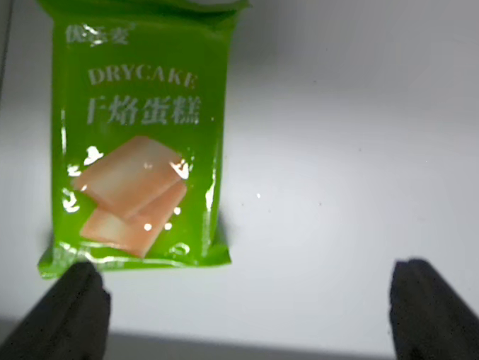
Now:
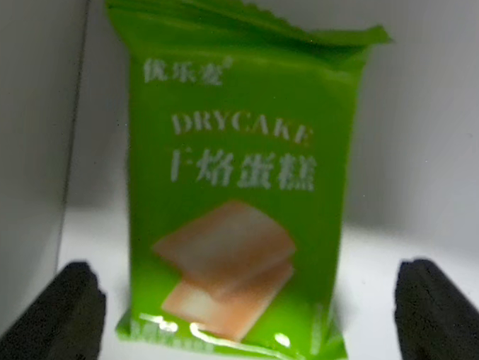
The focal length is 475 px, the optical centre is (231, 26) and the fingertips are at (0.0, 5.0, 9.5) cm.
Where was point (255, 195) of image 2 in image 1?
[155, 130]
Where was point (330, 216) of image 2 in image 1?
[212, 142]
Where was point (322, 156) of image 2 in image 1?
[205, 95]
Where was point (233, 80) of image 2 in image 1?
[137, 39]
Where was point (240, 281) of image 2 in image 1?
[145, 203]
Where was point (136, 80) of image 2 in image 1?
[58, 43]
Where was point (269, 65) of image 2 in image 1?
[163, 28]
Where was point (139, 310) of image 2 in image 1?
[60, 239]
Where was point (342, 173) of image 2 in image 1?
[221, 108]
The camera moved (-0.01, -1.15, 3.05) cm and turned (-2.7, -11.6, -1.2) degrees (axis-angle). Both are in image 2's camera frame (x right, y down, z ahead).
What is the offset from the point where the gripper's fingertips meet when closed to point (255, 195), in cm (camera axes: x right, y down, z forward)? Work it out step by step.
In image 1: (155, 130)
Lens distortion: small
Corrected for the turn = (155, 130) rotated by (2.7, 11.6, 1.2) degrees = (250, 105)
Disparity in y = 105 - 195 = -90 px
Pixels from centre = 105 - 26 = 79 px
Depth = (focal length * move down - pixels from centre * move ahead) / disparity = (475 * (-1.15) - 79 * 3.05) / (-90) = (-546.25 - 240.95) / (-90) = -787.2 / (-90) = 8.7 cm
Right of the camera: about 0.4 cm
Down from the camera: about 2.9 cm
Offset = (right, down, depth) - fingertips = (0.4, 2.9, 8.7) - (0.0, 5.0, 9.5) = (0.4, -2.1, -0.8) cm
Between the fingers? no
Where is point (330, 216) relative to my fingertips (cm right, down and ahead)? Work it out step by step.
In image 1: (212, 142)
Lens distortion: small
Corrected for the turn = (212, 142) rotated by (2.7, 11.6, 1.2) degrees = (306, 120)
Disparity in y = 120 - 216 = -96 px
Pixels from centre = 120 - 26 = 94 px
Depth = (focal length * move down - pixels from centre * move ahead) / disparity = (475 * (-1.15) - 94 * 3.05) / (-96) = (-546.25 - 286.7) / (-96) = -832.95 / (-96) = 8.7 cm
Right of the camera: about 1.8 cm
Down from the camera: about 3.2 cm
Offset = (right, down, depth) - fingertips = (1.8, 3.2, 8.7) - (0.0, 5.0, 9.5) = (1.8, -1.8, -0.8) cm
Between the fingers? no
